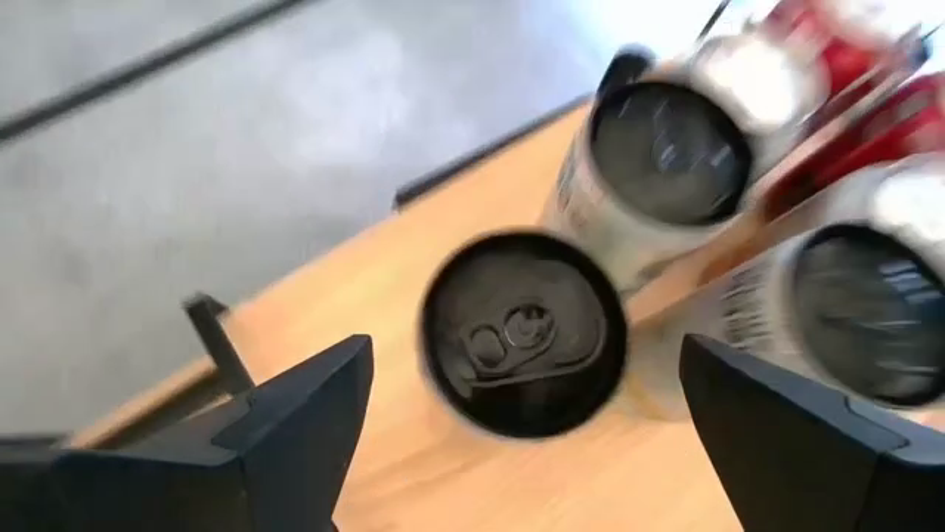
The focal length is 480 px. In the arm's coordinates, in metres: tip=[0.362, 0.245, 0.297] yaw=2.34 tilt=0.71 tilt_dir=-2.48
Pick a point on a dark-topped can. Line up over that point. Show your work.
Dark-topped can: at (520, 352)
Where the gripper would land: (514, 361)
Gap right in the image: about 0.002 m
Gap up in the image: about 0.002 m
Image right, in the arm's axes = (cos(yaw), sin(yaw)) = (cos(2.34), sin(2.34)) = (-0.696, 0.718)
Image up, in the arm's axes = (-sin(yaw), cos(yaw)) = (-0.718, -0.696)
Move = gap right * image right + gap up * image up = 0.002 * (-0.696, 0.718) + 0.002 * (-0.718, -0.696) = (-0.003, 0.000) m
New position = tip + move = (0.362, 0.245) + (-0.003, 0.000) = (0.359, 0.245) m
Distance to move = sqrt((-0.003)^2 + 0.000^2) = 0.003 m
Already lined up (within 0.02 m)? 0.003 < 0.02, so yes
